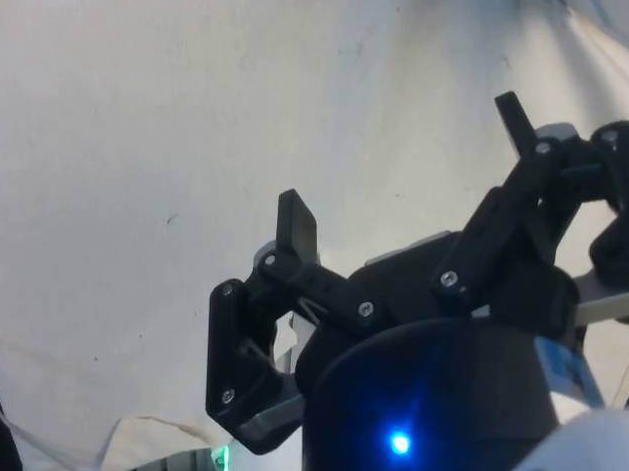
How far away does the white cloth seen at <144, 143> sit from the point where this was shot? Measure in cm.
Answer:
55.8 centimetres
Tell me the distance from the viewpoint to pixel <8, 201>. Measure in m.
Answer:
0.585 metres
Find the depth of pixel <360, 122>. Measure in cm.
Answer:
55.6 centimetres
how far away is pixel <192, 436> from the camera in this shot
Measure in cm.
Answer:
80.1 centimetres
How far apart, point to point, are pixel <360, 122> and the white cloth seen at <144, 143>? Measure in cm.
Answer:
19.7 centimetres
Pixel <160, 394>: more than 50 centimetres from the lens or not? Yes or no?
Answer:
Yes
